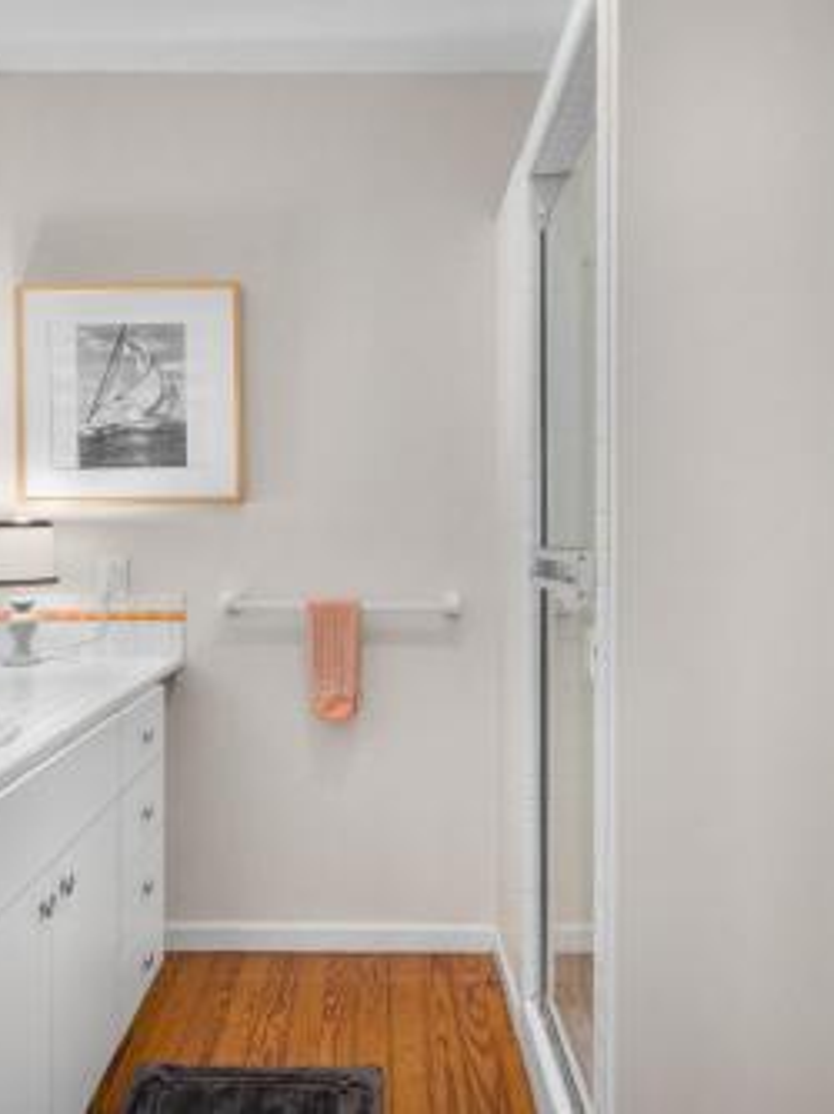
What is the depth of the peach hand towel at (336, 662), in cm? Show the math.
Edge pixels: (333, 599), (333, 724)
Physical size ≈ 34.0 cm
Size in the image = 724 - 599 = 125 px
Focal length ≈ 1000 px
Depth = focal length * physical size / size in the image = 1000 * 34.0 / 125 = 272.0 cm
